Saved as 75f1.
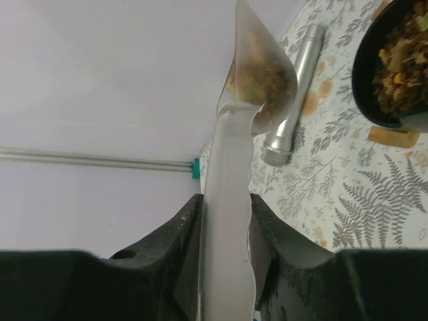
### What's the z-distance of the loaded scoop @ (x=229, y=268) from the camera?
119 millimetres.

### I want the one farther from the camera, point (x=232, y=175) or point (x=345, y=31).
Point (x=345, y=31).

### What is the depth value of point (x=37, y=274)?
33 millimetres.

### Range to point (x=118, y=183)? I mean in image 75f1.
1007 millimetres.

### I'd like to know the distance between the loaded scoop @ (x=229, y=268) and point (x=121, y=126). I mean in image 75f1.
789 millimetres.

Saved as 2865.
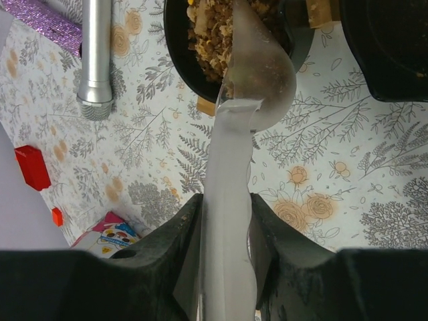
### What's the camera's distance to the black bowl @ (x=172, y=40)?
269 millimetres.

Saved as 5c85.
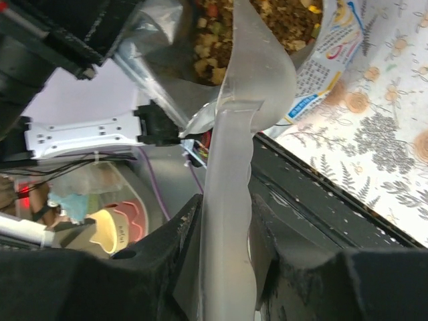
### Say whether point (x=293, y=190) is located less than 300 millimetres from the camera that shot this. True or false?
False.

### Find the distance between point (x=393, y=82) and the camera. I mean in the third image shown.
344 millimetres.

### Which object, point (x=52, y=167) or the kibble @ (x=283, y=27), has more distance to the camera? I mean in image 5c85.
Point (x=52, y=167).

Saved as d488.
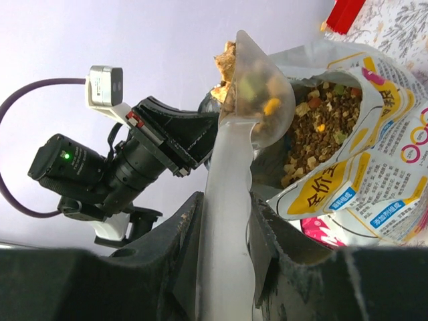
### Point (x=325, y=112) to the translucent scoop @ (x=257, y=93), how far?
260 millimetres.

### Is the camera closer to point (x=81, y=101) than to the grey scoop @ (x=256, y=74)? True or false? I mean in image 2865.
False.

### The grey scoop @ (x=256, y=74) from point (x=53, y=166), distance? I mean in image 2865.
661 millimetres.

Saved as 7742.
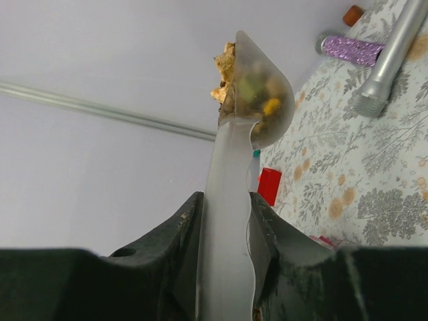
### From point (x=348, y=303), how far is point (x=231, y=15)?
679 millimetres.

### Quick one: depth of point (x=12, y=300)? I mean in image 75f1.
31 millimetres.

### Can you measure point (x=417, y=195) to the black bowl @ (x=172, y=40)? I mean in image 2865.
253 millimetres.

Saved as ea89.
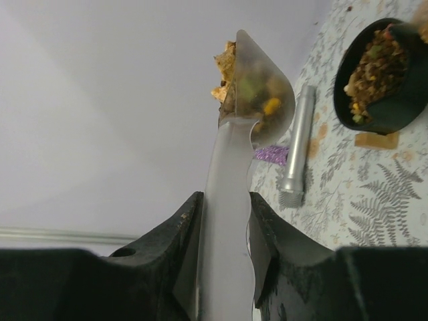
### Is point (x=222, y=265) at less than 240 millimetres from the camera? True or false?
True.

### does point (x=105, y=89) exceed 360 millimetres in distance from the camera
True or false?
True.

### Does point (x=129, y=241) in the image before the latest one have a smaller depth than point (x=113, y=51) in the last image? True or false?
False.

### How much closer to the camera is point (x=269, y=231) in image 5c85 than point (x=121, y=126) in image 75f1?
755 millimetres.

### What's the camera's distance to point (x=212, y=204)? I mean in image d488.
131 millimetres.

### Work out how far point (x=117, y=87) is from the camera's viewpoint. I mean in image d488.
340 millimetres.

